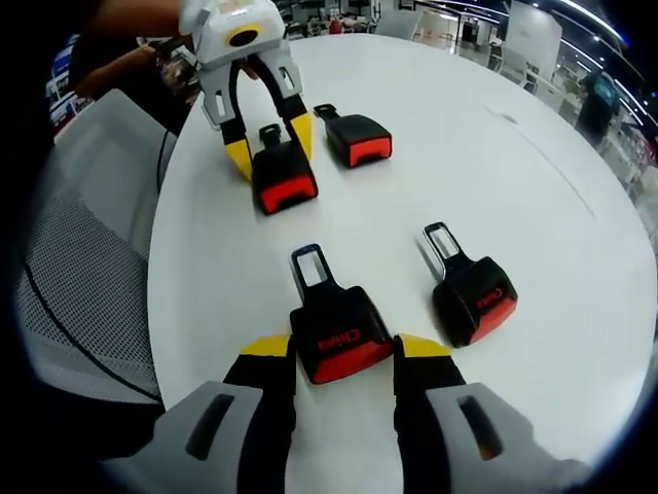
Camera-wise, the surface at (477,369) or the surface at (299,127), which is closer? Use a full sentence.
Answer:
Comparing how far the surface at (477,369) and the surface at (299,127) are from the camera, the nearer is the surface at (477,369).
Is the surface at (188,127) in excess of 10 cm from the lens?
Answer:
yes
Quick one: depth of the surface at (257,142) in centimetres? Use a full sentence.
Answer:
The depth of the surface at (257,142) is 25.1 cm.
